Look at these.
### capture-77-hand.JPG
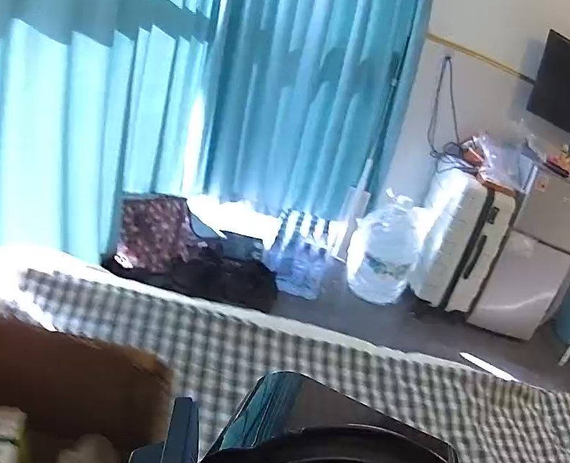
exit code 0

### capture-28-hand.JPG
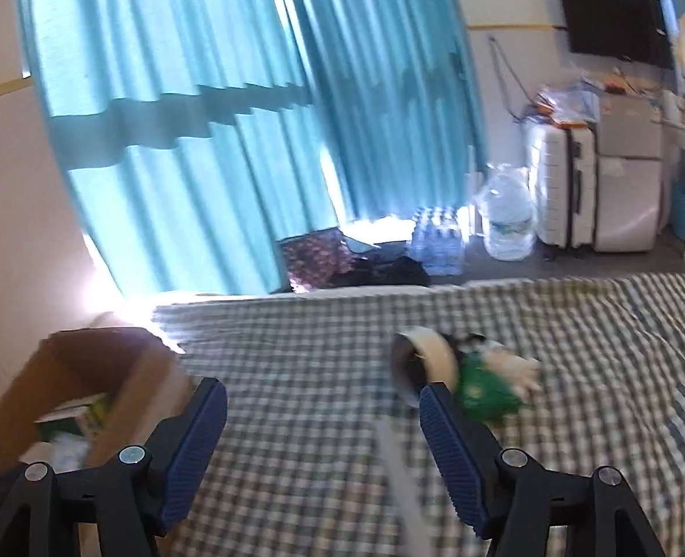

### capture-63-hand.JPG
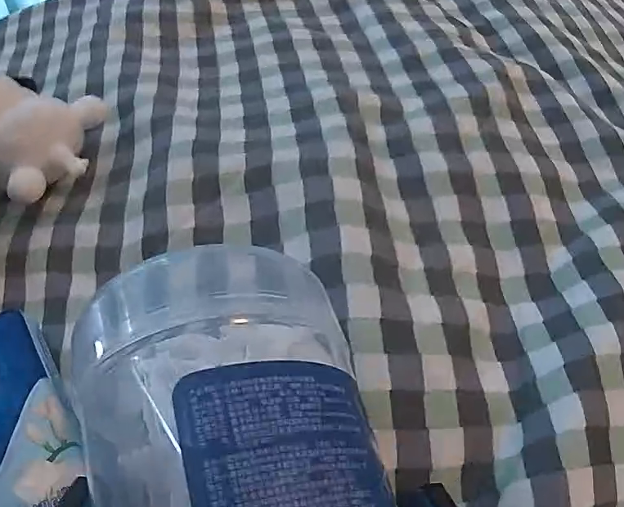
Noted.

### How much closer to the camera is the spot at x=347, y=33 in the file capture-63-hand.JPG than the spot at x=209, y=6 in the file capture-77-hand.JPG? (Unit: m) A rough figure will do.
1.5

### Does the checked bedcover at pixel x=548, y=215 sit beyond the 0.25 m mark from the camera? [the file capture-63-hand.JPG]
Nope.

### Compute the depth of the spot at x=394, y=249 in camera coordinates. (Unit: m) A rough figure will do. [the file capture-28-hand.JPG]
1.8

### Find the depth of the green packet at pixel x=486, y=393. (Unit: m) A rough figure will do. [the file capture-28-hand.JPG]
0.3

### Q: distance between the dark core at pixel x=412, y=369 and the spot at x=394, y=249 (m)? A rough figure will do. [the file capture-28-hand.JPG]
1.5

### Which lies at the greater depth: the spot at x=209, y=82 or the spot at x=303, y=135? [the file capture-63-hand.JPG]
spot at x=209, y=82

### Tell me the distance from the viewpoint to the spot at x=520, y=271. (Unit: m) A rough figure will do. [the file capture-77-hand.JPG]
1.7

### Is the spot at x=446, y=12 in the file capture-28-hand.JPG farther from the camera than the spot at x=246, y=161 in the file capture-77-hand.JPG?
Nope.

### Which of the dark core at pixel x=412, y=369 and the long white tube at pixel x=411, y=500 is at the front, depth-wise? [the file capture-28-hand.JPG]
long white tube

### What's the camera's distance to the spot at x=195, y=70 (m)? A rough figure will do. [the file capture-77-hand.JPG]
1.8

